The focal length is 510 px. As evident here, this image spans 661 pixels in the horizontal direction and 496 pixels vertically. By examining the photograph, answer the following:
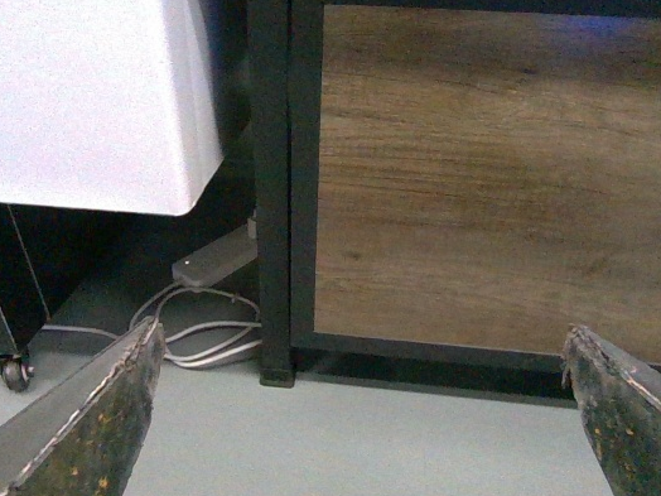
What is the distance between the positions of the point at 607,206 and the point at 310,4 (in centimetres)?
34.9

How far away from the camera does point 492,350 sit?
63.8cm

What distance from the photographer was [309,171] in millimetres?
517

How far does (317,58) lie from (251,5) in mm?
73

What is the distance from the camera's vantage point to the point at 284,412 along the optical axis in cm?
72.3

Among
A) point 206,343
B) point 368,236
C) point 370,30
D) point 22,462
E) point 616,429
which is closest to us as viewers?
point 22,462

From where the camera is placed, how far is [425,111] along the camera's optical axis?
1.536 ft

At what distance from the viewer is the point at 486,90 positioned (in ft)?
1.482

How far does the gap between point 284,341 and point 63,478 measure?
2.097 ft

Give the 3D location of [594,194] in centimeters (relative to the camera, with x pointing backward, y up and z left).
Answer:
(-50.2, 5.3, -26.2)

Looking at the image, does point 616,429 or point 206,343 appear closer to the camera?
point 616,429

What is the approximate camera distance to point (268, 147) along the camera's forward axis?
509mm

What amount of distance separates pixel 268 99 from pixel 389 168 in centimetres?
13.7

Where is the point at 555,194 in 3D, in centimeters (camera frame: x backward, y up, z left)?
(-50.5, 5.3, -22.5)

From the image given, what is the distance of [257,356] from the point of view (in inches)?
31.27

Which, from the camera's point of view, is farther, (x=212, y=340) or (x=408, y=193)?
(x=212, y=340)

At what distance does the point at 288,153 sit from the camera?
1.693 ft
